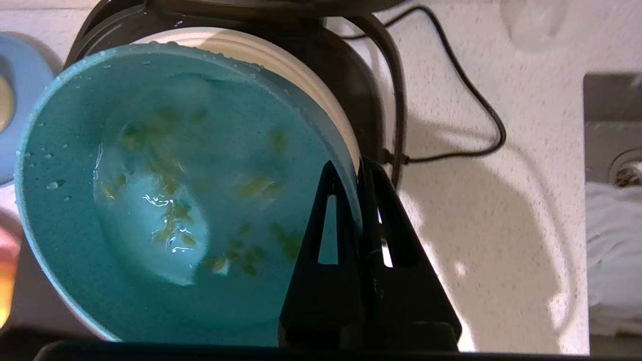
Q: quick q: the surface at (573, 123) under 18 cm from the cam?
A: No.
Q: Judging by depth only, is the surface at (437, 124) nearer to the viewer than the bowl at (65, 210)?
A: No.
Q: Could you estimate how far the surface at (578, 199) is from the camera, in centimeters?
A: 38.7 cm.
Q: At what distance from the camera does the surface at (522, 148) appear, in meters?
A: 0.396 m.
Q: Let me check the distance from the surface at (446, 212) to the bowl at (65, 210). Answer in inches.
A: 14.7 in.
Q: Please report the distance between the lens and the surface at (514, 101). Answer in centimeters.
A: 39.9 cm.
